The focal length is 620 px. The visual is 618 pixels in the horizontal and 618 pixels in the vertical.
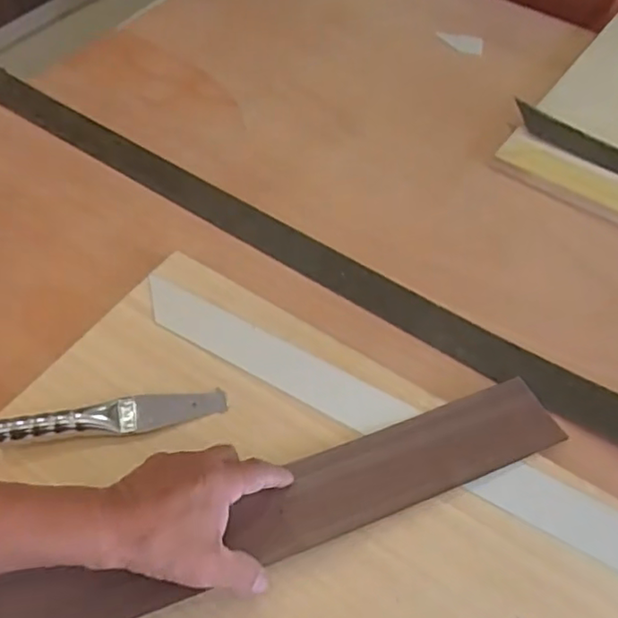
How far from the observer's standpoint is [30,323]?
64.2 cm

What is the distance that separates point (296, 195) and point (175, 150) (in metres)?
0.20

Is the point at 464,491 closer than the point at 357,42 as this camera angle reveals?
Yes

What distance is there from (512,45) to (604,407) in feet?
2.05

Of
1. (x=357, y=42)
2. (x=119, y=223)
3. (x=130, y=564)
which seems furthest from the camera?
(x=357, y=42)

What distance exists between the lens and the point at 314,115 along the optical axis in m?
0.85

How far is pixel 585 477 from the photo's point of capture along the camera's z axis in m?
0.54

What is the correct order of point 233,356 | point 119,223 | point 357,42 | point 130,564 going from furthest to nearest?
point 357,42 > point 119,223 > point 233,356 > point 130,564

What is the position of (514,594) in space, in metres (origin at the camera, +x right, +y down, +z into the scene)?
(0.160, 0.222, 0.482)

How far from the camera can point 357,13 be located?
3.236ft

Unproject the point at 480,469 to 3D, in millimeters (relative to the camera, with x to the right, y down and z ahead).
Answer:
(148, 139, 536)

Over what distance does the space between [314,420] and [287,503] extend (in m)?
0.09

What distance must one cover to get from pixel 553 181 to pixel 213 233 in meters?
0.42

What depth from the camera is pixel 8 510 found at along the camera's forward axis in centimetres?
37.9

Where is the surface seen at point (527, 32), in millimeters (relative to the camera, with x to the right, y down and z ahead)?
(343, -433, 980)

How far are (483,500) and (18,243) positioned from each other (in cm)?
54.7

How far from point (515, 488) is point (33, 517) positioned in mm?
379

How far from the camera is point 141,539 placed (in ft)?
1.31

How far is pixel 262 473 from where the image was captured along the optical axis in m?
0.48

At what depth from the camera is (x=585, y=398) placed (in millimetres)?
609

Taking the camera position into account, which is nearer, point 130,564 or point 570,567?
point 130,564

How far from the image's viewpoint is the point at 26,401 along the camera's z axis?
56.0 centimetres

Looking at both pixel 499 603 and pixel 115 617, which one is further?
pixel 499 603
